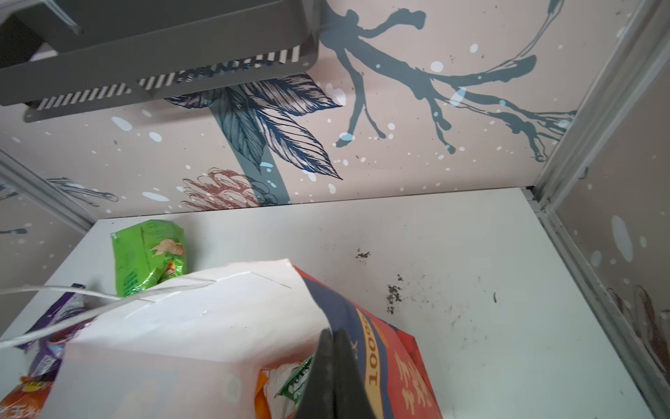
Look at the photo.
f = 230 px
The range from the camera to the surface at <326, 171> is 53.5cm.
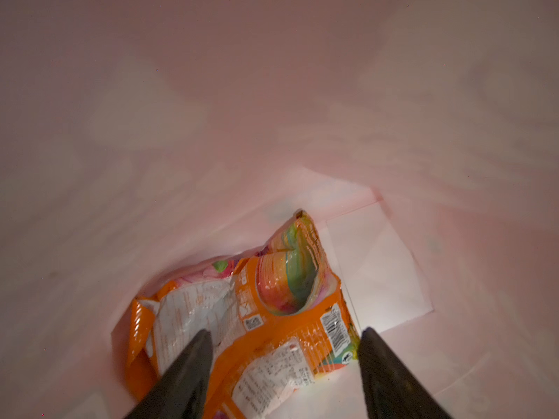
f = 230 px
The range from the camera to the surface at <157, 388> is 6.7cm.
